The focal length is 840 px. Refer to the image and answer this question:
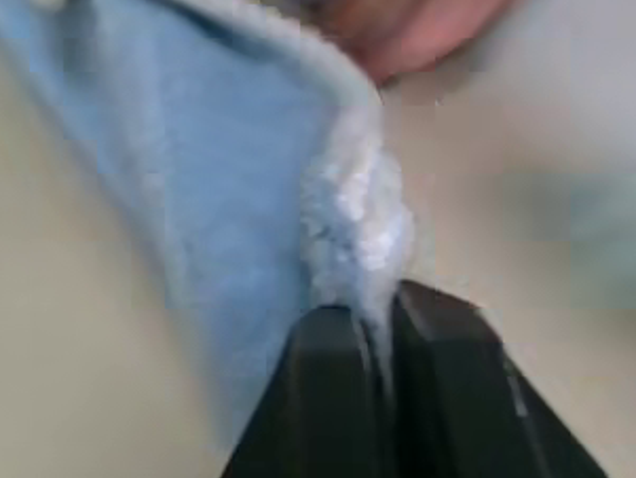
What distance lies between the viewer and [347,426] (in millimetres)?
67

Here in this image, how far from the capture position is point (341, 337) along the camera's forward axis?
7.9cm

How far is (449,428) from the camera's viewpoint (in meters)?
0.067

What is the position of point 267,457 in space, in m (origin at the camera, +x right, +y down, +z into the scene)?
(-0.004, 0.018, 0.066)

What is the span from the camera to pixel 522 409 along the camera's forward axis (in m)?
0.070

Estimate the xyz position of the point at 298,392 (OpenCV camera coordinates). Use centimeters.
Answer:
(-0.2, 1.3, 7.1)

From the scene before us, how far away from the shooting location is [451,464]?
0.065m

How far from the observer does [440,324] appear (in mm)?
79

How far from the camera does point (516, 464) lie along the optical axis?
0.214 ft

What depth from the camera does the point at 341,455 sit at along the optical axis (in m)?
0.065

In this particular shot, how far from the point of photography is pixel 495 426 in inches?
2.66
